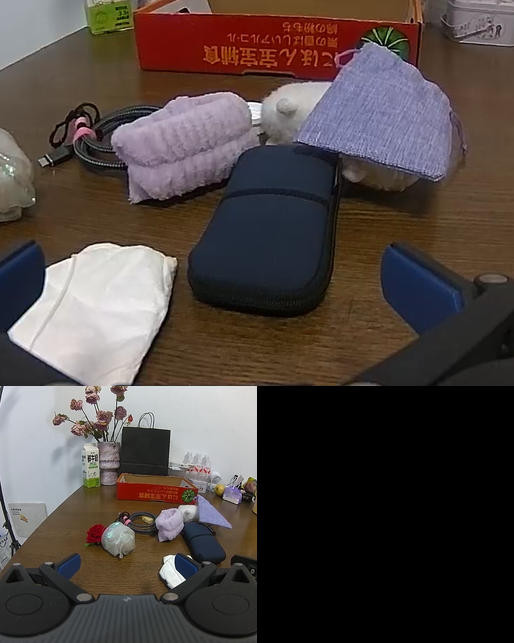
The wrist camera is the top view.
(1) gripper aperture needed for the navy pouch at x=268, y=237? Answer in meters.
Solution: The navy pouch at x=268, y=237 is approximately 0.069 m in width.
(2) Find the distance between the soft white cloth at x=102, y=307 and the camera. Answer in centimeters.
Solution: The camera is separated from the soft white cloth at x=102, y=307 by 23.6 cm.
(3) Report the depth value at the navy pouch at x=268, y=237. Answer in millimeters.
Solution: Along the camera's viewing axis, the navy pouch at x=268, y=237 is 258 mm out.
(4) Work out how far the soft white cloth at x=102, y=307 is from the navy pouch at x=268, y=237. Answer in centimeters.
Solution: distance from the soft white cloth at x=102, y=307 to the navy pouch at x=268, y=237 is roughly 9.1 cm
